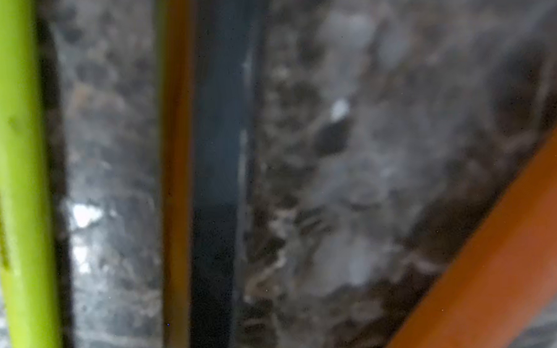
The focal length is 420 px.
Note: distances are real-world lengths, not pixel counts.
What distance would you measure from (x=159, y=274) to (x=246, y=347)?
2.0 cm

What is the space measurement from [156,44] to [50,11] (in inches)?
0.49

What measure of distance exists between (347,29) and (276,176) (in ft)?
0.06

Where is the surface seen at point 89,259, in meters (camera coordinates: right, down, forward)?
(-0.029, 0.012, 0.059)

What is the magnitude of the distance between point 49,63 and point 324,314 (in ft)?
0.17

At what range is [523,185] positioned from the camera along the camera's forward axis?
2.29 inches

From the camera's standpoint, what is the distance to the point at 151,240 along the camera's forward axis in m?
0.06

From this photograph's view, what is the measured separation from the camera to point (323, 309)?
68 millimetres

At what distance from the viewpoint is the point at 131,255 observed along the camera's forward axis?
6.0 cm

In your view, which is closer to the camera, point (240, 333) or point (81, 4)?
point (81, 4)

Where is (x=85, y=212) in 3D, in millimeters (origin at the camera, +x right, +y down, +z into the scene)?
(-28, 5, 56)

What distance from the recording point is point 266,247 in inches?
2.46

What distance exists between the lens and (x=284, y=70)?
5.4 centimetres

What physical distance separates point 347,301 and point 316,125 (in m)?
0.03

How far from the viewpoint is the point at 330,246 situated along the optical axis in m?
0.06

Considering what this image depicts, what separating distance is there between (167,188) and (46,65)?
0.02 m

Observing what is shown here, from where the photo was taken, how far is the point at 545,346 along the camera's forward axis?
0.08 meters

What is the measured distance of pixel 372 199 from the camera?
6.2 cm

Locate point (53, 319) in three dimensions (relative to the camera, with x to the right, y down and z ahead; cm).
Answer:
(-3.5, 2.1, 5.7)
